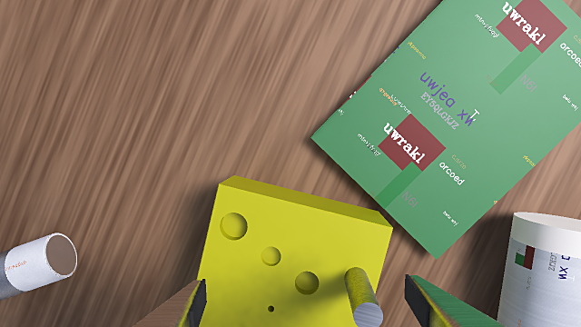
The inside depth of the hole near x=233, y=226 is 7 millimetres.
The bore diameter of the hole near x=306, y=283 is 15 millimetres.
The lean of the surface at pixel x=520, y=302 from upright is 22°.
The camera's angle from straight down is 5°.
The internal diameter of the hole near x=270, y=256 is 12 millimetres.
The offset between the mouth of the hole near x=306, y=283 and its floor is 7 millimetres.
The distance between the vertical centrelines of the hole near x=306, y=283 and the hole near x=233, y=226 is 56 millimetres.
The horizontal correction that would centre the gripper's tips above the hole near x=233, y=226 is 45 millimetres.
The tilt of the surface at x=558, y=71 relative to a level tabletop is 0°.
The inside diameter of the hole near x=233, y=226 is 17 millimetres.
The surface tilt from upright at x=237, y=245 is 90°.
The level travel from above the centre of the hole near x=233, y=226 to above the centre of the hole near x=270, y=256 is 29 millimetres.
